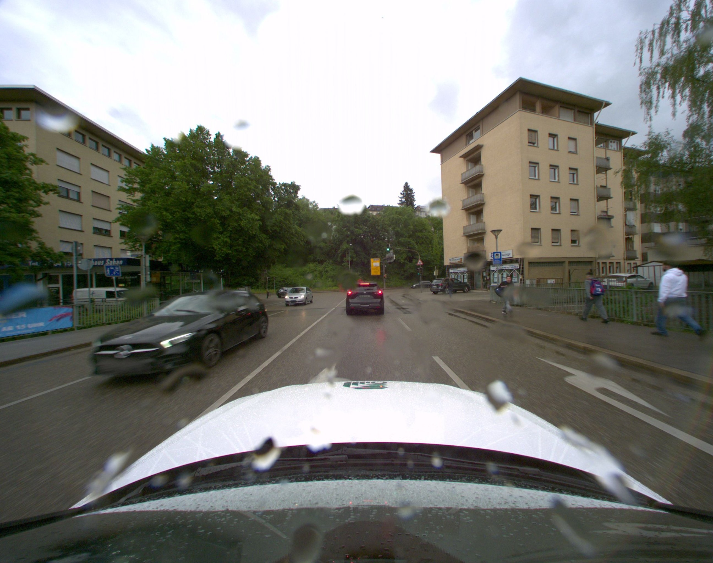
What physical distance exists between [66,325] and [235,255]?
1284 cm

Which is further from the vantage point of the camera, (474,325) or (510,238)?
(510,238)

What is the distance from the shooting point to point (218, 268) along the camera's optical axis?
88.0 ft

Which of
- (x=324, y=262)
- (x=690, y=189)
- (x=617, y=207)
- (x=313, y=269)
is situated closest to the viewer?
(x=690, y=189)

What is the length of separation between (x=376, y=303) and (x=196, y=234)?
751 inches

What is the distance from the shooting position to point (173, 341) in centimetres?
484

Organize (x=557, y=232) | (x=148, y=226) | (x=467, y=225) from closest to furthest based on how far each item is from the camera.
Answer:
(x=148, y=226), (x=557, y=232), (x=467, y=225)

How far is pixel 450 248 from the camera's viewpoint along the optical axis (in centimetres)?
3194

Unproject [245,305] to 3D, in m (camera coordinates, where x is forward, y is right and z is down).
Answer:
(6.59, -2.87, 0.62)

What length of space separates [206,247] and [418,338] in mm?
24641

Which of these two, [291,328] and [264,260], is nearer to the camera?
[291,328]

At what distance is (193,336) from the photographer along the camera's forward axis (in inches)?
197

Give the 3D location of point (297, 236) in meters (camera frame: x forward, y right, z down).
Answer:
(24.91, -5.97, -4.04)

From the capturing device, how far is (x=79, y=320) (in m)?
10.5

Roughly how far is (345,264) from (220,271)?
34.8 metres

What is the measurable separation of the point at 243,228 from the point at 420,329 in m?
19.3

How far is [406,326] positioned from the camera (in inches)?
350

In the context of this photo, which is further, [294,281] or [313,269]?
[313,269]

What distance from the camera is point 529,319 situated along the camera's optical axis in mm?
9163

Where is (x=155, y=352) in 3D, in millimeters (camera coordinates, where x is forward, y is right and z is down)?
(4730, -3649, 1268)

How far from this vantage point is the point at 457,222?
30706mm

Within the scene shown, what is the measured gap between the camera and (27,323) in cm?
888

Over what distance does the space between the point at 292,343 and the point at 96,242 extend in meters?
33.3
